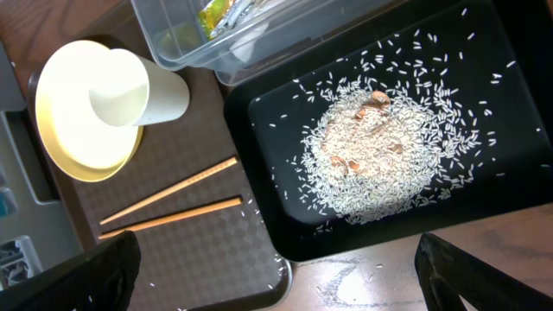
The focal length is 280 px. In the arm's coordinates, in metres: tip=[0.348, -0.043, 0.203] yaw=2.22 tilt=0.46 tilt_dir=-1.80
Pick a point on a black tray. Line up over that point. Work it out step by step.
Black tray: at (510, 24)
Going straight down, the gripper lands at: (335, 172)
Offset right in the image ≈ 0.143 m
Offset up in the image ≈ 0.132 m
Image right, in the arm's axes = (cos(yaw), sin(yaw)) = (cos(2.22), sin(2.22)) = (-0.605, 0.797)
Image up, in the arm's axes = (-sin(yaw), cos(yaw)) = (-0.797, -0.605)
Move = offset right × image right + offset up × image up = 0.143 × (-0.605, 0.797) + 0.132 × (-0.797, -0.605) = (-0.192, 0.034) m
Goal = tip + move = (0.348, -0.043) + (-0.192, 0.034) = (0.156, -0.009) m
Length of the move = √((-0.192)² + 0.034²) = 0.195 m
Lined up before the move (within 0.02 m)? 0.195 ≥ 0.02, so no
